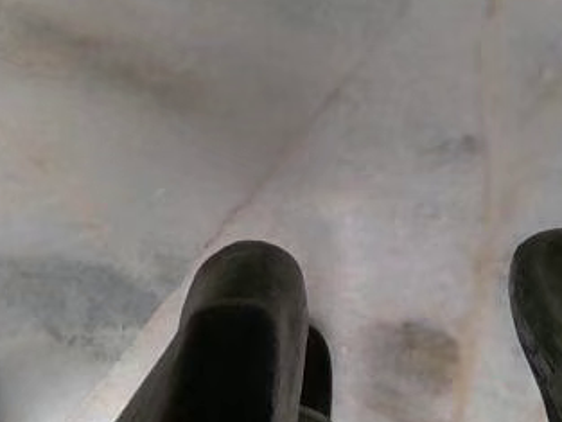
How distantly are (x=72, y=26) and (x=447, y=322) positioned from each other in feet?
1.35

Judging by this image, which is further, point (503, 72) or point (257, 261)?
point (503, 72)

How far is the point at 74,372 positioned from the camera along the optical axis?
63.1 centimetres

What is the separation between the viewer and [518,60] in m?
0.62

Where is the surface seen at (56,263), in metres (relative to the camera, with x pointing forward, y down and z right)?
(0.632, 0.045, -0.193)

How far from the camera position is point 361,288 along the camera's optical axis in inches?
24.50

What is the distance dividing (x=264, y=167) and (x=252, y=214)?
4.1 cm

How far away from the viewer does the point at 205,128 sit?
628mm

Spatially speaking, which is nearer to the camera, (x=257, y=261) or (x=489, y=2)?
(x=257, y=261)

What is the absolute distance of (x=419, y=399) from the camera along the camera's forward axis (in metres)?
0.62

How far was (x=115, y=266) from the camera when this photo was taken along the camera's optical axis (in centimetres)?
63.0

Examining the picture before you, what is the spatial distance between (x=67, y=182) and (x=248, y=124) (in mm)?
164

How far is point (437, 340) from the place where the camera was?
0.62m

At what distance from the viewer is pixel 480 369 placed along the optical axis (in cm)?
61.7

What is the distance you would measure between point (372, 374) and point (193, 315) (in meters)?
0.56

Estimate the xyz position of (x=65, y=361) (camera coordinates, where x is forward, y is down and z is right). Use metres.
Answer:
(0.631, 0.130, -0.185)

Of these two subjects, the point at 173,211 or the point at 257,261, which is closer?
the point at 257,261

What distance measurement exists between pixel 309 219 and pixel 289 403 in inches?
21.53

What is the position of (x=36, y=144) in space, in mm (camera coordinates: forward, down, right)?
(634, -57, -210)

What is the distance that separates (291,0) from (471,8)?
0.505 ft

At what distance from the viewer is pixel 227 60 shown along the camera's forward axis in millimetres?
627
